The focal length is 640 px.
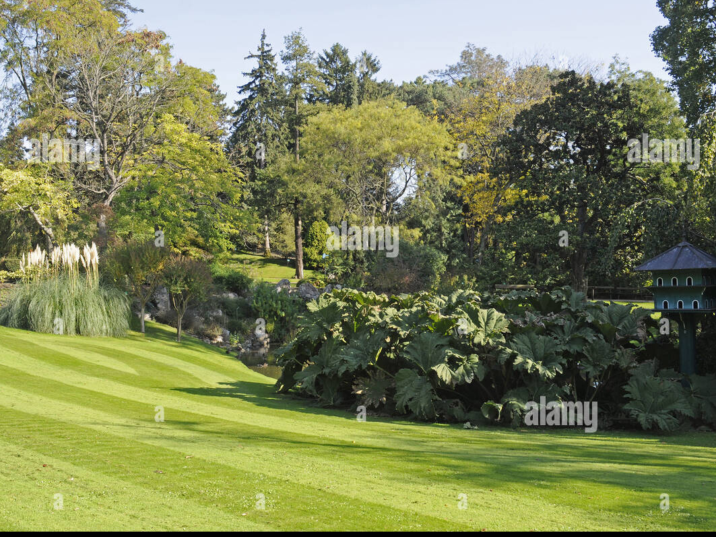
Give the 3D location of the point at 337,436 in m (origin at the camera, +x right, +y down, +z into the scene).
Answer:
(-0.27, 2.16, 8.27)

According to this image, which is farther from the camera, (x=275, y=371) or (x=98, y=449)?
(x=275, y=371)

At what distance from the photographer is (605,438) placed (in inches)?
350

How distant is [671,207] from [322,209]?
28660 millimetres

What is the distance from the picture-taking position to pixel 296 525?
4441mm

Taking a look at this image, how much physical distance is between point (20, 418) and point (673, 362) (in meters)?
10.3

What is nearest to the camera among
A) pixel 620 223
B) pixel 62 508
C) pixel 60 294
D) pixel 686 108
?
pixel 62 508

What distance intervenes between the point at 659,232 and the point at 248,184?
38571 mm

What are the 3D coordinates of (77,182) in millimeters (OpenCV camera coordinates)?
(-13723, -4225, 31582)

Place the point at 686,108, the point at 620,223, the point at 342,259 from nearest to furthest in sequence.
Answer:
1. the point at 620,223
2. the point at 686,108
3. the point at 342,259

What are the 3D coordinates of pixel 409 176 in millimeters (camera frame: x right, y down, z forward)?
(3044, -5443, 38159)

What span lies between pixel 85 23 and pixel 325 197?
16.2 metres

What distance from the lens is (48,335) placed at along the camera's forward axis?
16.6 meters

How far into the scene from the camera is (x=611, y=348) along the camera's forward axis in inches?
398

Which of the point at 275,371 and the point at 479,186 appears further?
the point at 479,186

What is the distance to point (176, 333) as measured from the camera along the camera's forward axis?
22817mm

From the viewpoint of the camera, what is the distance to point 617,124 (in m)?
24.5

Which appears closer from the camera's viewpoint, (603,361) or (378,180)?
(603,361)

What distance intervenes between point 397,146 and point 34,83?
66.7 feet

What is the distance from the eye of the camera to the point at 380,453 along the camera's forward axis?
709cm

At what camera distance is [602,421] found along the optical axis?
32.7 ft

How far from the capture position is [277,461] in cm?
644
